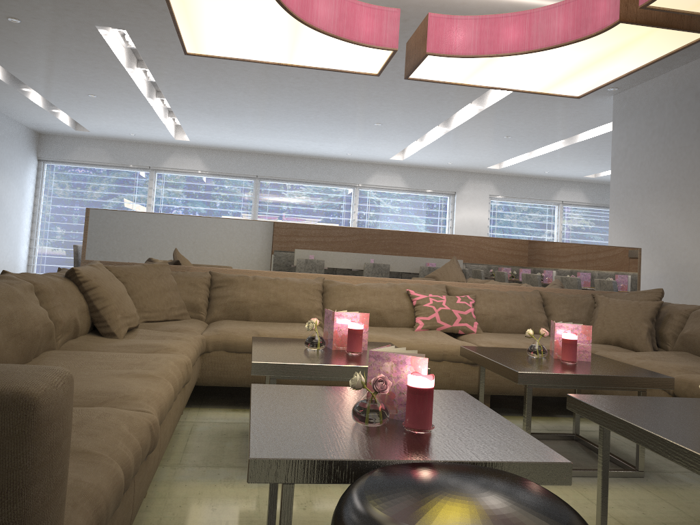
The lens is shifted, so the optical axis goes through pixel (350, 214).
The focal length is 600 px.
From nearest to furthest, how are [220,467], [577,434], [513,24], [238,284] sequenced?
[220,467] < [577,434] < [513,24] < [238,284]

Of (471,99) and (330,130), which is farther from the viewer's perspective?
(330,130)

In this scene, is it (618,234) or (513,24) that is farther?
(618,234)

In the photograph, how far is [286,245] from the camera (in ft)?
12.9

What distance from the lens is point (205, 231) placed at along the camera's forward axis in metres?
3.85

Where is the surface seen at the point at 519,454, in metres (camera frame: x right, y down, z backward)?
(0.36, 0.50, -1.27)

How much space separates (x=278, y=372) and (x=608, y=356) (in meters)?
1.93

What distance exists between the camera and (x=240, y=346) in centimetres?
301

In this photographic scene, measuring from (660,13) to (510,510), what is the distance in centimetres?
246

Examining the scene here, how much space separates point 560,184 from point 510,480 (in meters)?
10.9

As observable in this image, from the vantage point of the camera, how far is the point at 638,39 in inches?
111

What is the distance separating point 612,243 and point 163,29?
433 centimetres

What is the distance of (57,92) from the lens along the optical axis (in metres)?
7.02

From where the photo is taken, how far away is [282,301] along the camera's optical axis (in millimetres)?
3546

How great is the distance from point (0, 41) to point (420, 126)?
4572mm

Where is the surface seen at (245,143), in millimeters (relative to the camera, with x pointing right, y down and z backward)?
(-1661, -1124, -9565)

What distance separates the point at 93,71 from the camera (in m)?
6.06

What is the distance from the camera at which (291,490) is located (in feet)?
3.99

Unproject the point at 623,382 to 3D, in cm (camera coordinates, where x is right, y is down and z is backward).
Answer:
(107, 65, -236)

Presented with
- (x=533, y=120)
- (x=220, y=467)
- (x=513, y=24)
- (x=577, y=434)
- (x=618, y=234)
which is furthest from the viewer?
(x=533, y=120)

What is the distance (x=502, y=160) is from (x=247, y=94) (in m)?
4.69

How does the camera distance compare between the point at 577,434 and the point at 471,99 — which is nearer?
the point at 577,434

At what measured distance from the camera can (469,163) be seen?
1006 cm
